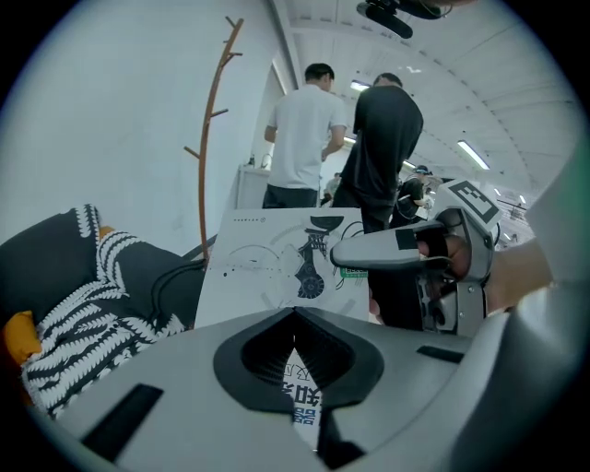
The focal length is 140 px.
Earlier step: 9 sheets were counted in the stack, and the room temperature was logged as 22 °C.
Farther one, the surface at (366, 190) or the surface at (211, 173)?
Answer: surface at (211, 173)
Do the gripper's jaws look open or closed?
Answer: It's hard to tell from this view
100mm — is the surface at (246, 336) closer than that to the camera?
Answer: Yes.
Depth of the wooden coat stand at (204, 139) from the viewer? (Unit: mm) Number only.
Answer: 526
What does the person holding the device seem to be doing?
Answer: Handling a printed white sheet or box
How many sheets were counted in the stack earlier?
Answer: There were 9 sheets counted in the stack.
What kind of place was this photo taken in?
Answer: A bright indoor room with white walls
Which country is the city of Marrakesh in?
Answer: Marrakesh is in Morocco.
